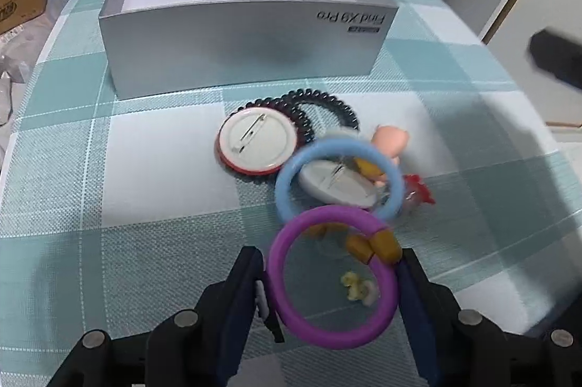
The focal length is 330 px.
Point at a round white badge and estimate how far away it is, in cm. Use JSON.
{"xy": [257, 140], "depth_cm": 16.5}
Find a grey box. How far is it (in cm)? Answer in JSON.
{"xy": [184, 19], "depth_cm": 14.6}
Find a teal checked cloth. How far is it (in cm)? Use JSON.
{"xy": [120, 214], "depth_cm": 13.8}
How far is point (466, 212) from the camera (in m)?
0.187
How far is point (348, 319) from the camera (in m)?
0.139
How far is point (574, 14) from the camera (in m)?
0.427
